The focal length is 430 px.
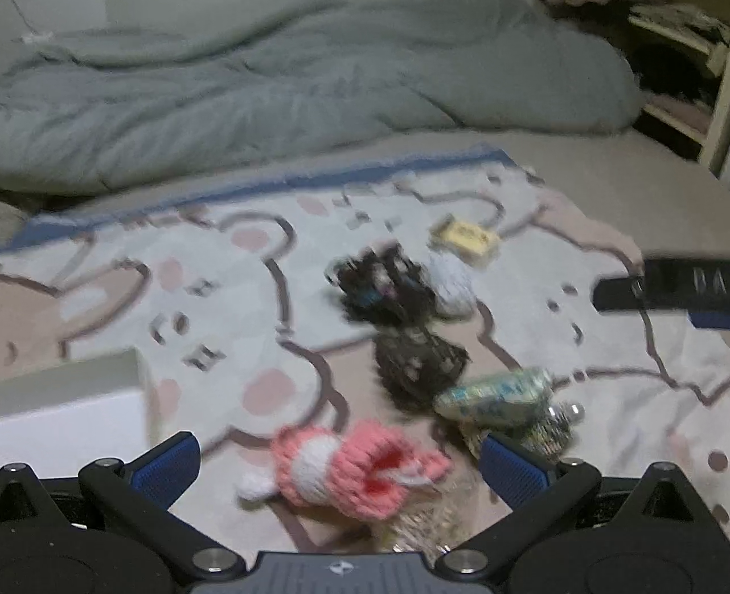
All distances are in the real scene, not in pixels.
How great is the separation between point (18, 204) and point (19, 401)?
456 mm

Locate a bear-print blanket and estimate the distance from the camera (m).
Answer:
(85, 308), 0.403 m

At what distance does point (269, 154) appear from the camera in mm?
701

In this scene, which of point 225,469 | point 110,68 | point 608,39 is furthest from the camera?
point 608,39

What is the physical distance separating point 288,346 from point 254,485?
0.478 feet

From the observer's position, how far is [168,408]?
0.320m

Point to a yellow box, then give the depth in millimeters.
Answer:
(465, 238), 489 millimeters

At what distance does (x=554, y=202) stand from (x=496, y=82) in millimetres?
431

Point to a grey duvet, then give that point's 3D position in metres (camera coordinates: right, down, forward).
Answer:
(228, 103), at (-0.235, -0.349, 0.676)

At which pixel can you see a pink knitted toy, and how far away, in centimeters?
[359, 467], 20.7 centimeters

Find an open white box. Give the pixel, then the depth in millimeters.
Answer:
[27, 411], 290 millimeters

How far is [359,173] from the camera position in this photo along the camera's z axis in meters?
0.647

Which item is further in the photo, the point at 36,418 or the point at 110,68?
the point at 110,68

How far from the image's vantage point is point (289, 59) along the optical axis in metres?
0.827

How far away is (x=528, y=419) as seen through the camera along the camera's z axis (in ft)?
0.901

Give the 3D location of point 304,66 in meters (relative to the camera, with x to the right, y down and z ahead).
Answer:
(-0.122, -0.498, 0.813)

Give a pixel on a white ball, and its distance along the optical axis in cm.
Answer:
(449,276), 41.7 cm

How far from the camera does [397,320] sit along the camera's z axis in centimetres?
40.9

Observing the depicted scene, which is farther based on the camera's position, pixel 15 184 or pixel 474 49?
pixel 474 49

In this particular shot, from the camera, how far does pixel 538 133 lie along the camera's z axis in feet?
2.905

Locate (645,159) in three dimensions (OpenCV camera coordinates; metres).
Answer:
(0.702, -0.360, 0.859)

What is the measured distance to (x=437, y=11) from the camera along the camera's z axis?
3.109 ft

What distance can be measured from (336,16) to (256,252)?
0.792 m
